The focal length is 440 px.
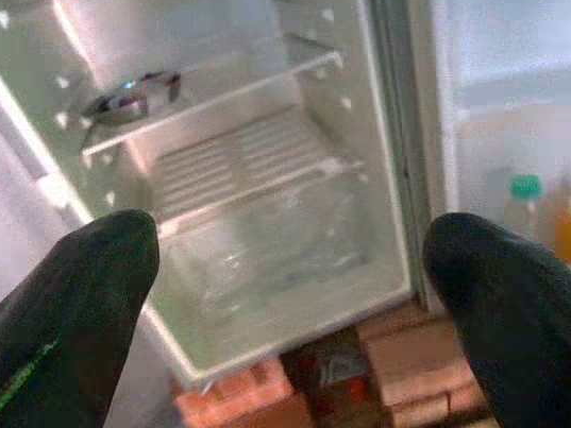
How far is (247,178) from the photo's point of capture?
2.345ft

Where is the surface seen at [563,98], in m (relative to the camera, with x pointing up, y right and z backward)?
(0.108, 0.258, -0.407)

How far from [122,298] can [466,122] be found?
0.43 meters

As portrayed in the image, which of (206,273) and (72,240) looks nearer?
(72,240)

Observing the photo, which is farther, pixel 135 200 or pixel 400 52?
pixel 135 200

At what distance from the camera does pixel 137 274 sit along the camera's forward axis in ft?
0.28

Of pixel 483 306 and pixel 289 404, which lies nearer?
pixel 483 306

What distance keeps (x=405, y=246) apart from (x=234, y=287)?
1.061 ft

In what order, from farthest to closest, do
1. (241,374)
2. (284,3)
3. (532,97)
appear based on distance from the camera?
(241,374)
(284,3)
(532,97)

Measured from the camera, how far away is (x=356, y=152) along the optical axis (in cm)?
65.6

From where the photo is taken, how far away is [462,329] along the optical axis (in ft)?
0.30

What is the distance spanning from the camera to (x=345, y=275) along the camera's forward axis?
84.2 cm

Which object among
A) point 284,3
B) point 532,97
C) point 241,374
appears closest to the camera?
point 532,97

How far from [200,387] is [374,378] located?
12.02 inches

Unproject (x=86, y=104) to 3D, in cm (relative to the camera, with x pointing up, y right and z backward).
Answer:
(17.8, -32.4, -68.3)

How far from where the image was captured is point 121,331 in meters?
0.08

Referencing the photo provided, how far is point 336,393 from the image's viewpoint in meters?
0.90

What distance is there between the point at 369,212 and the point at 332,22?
0.31 metres

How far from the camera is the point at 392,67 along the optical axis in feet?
1.59

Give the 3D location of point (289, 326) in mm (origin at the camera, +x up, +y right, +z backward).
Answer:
(-204, 7, -784)

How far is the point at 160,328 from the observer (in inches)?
26.16

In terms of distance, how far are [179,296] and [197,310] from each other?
0.04 metres

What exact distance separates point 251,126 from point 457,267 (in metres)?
0.80
